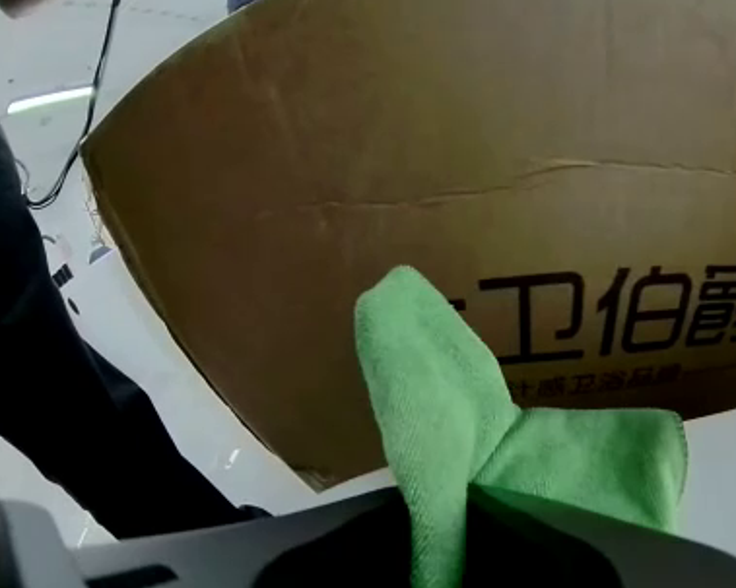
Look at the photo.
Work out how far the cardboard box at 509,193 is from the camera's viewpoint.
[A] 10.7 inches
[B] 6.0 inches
[B] 6.0 inches
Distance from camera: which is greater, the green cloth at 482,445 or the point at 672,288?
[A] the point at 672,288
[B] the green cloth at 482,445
[A] the point at 672,288
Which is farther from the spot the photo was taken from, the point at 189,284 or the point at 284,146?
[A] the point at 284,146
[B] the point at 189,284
[B] the point at 189,284
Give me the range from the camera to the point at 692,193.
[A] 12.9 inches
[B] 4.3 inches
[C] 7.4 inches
[B] 4.3 inches
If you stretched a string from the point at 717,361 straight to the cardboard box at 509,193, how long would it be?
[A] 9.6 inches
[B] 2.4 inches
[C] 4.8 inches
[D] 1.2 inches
[A] 9.6 inches
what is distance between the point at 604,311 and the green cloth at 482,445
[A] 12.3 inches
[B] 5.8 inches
[B] 5.8 inches
